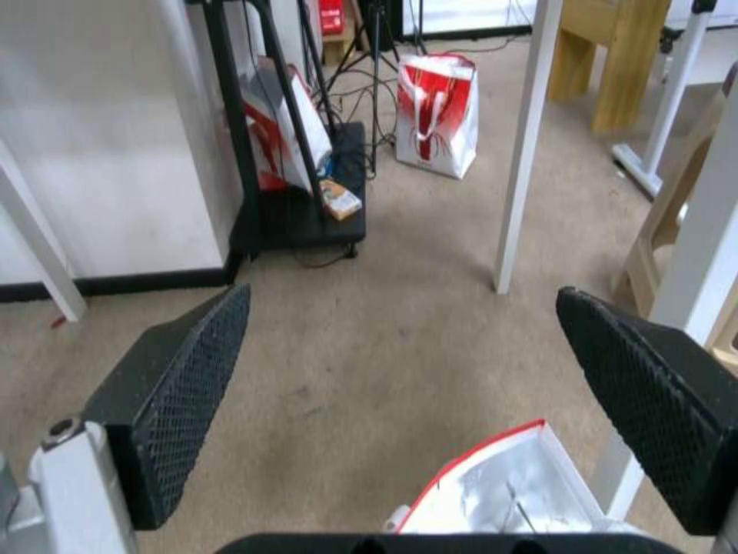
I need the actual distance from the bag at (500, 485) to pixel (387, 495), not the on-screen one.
approximately 29.1 cm
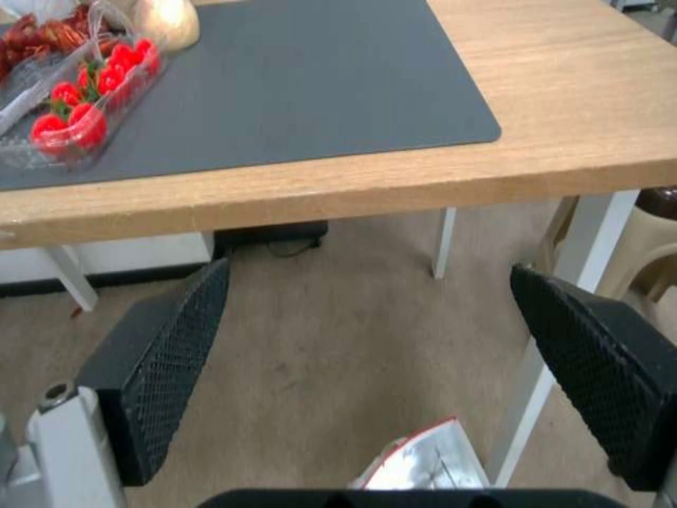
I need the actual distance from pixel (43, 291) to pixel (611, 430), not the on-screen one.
approximately 160.9 cm
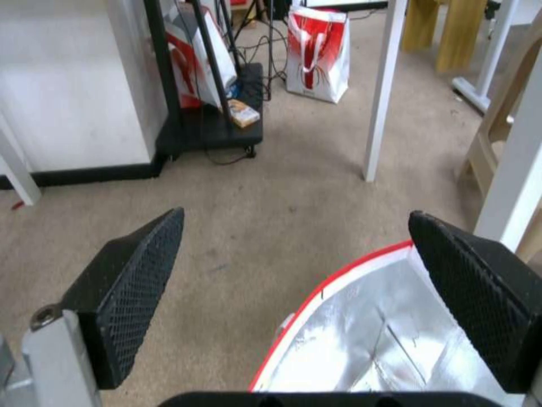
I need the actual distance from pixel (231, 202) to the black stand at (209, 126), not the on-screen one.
approximately 31.5 cm
